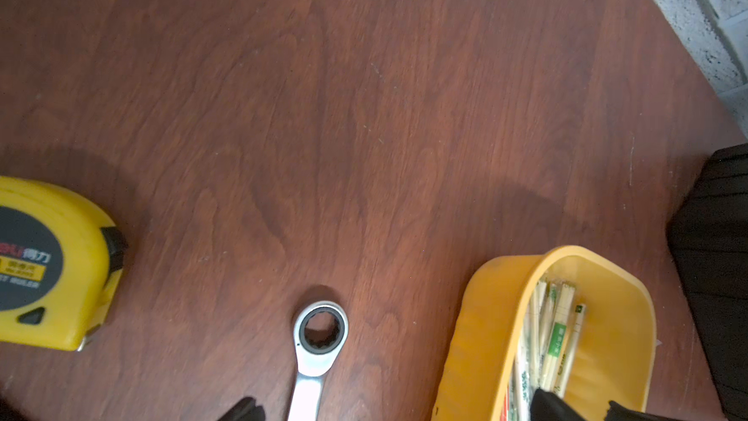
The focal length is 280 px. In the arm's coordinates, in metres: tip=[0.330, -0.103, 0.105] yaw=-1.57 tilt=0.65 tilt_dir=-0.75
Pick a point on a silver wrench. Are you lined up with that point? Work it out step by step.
Silver wrench: pixel (314, 356)
Where the gripper would land if it went straight down: (339, 328)
Error right in the image ≈ -0.014 m
Error up in the image ≈ -0.013 m
Image right, in the arm's axes = (cos(yaw), sin(yaw)) = (cos(-1.57), sin(-1.57)) = (0.001, -1.000)
Image up, in the arm's axes = (-sin(yaw), cos(yaw)) = (1.000, 0.001)
Move = error right × image right + error up × image up = -0.014 × (0.001, -1.000) + (-0.013) × (1.000, 0.001) = (-0.013, 0.014) m
Goal = tip + move = (0.330, -0.103) + (-0.013, 0.014) = (0.317, -0.089) m
Length of the move = √((-0.013)² + 0.014²) = 0.019 m
Lined up (within 0.02 m)? 0.019 < 0.02, so yes
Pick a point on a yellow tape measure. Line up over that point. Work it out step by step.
Yellow tape measure: pixel (69, 279)
Where the gripper would land if it went straight down: (339, 328)
Error right in the image ≈ -0.105 m
Error up in the image ≈ 0.037 m
Image right, in the arm's axes = (cos(yaw), sin(yaw)) = (cos(-1.57), sin(-1.57)) = (0.001, -1.000)
Image up, in the arm's axes = (-sin(yaw), cos(yaw)) = (1.000, 0.001)
Move = error right × image right + error up × image up = -0.105 × (0.001, -1.000) + 0.037 × (1.000, 0.001) = (0.037, 0.105) m
Goal = tip + move = (0.330, -0.103) + (0.037, 0.105) = (0.367, 0.002) m
Length of the move = √(0.037² + 0.105²) = 0.111 m
Lined up to begin with (within 0.02 m)? 0.111 ≥ 0.02, so no
